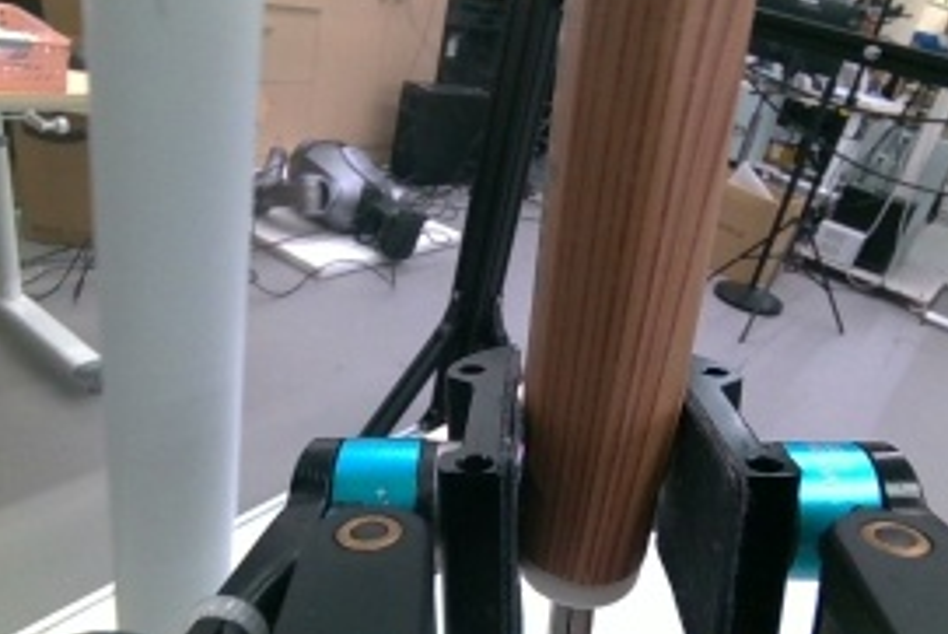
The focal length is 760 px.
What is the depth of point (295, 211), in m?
2.52
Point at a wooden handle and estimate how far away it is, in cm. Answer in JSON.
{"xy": [655, 29], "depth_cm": 7.3}
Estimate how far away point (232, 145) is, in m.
0.09
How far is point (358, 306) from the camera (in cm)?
220.3
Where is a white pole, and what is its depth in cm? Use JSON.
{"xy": [173, 8], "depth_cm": 8.2}
